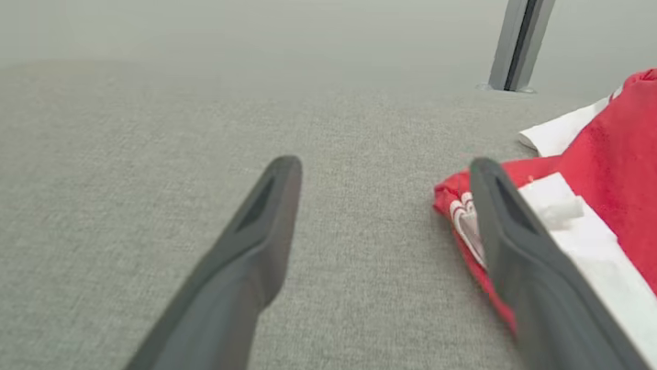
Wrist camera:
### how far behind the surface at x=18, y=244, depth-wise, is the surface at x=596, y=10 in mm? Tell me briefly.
Around 366 mm deeper.

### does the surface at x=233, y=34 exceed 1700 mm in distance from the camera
nope

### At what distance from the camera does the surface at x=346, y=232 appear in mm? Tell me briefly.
It's 249 mm away.

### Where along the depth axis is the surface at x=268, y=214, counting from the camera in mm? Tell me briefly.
Its depth is about 87 mm.

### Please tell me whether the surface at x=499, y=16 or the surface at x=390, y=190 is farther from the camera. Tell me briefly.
That would be the surface at x=499, y=16.

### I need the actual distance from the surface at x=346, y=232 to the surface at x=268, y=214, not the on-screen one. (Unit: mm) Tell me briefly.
My estimate is 164 mm.

